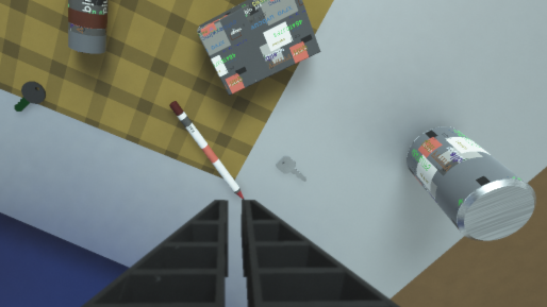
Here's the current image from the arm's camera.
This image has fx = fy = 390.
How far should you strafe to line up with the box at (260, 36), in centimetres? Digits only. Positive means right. 2.7
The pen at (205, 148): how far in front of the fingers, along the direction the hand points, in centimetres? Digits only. 28.1
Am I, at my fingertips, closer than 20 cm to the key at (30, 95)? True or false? False
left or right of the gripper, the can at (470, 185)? right
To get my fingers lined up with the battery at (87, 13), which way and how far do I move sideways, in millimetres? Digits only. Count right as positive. -121
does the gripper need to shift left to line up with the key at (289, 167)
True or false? False
